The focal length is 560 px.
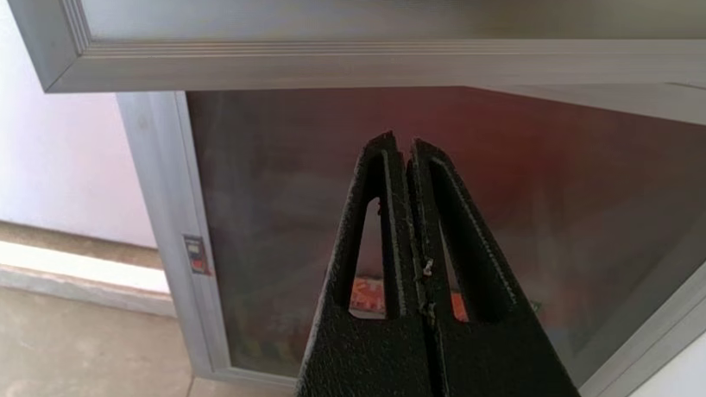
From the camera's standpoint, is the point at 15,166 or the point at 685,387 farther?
the point at 15,166

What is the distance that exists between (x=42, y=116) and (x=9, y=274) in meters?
0.497

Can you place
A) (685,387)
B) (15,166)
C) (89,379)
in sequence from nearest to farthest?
(685,387), (15,166), (89,379)

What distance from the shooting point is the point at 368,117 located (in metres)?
0.476

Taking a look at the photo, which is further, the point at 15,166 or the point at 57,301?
the point at 57,301

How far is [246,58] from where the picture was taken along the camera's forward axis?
28.7cm

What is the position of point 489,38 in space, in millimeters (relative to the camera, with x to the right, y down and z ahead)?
(74, -87, 298)

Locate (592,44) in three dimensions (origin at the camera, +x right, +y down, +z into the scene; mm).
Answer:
(132, -85, 304)

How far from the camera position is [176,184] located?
1.939 ft

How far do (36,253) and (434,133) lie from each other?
3.127 feet

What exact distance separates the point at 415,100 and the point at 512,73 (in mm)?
147

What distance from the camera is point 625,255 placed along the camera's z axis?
1.814 ft

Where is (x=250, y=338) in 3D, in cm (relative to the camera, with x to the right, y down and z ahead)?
(-15.1, 20.5, 84.2)

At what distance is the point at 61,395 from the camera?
1096 millimetres

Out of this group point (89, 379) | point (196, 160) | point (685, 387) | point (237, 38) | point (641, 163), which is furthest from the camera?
point (89, 379)

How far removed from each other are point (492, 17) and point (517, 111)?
16.9 cm

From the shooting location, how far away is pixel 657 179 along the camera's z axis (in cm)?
47.3

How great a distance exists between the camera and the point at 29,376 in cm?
110.9

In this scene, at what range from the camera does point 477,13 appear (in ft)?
0.937

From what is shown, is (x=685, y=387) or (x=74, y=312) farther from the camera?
(x=74, y=312)

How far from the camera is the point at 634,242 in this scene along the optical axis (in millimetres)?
537

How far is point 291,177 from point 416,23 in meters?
0.289

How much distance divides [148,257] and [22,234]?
0.257 meters
